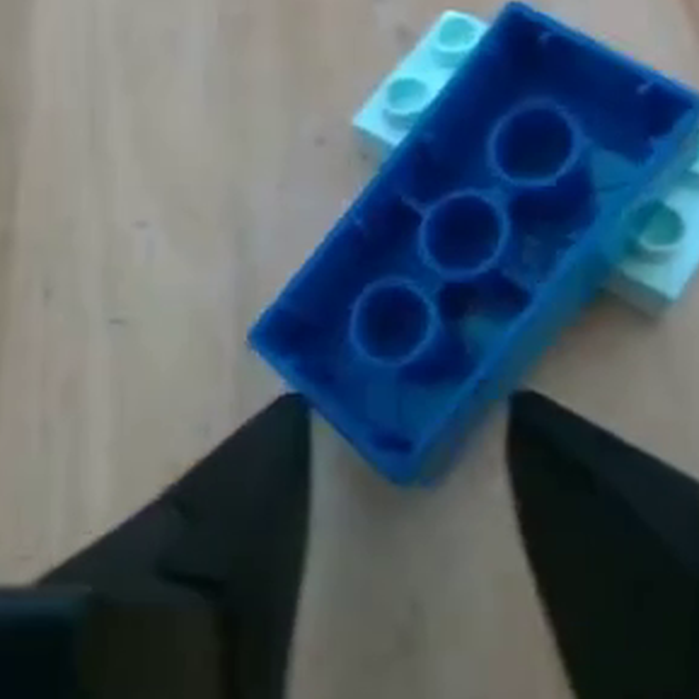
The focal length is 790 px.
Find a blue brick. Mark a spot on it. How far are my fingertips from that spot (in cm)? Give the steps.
Where the fingertips would meet: at (403, 419), depth ~ 11.0 cm
Blue brick: at (482, 274), depth ~ 10.6 cm
Ahead = object depth - fingertip depth = 10.6 - 11.0 = -0.4 cm
Right of the fingertips ~ 1.0 cm
Down from the fingertips ~ -2.0 cm
Straight-line distance = sqrt(ahead**2 + right**2 + down**2) = sqrt((-0.4)**2 + 1.0**2 + (-2.0)**2) = 2.3 cm
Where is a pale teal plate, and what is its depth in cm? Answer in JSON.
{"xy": [688, 223], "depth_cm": 12.0}
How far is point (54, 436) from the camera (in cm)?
13.8
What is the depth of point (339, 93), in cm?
15.9
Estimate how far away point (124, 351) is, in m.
0.14
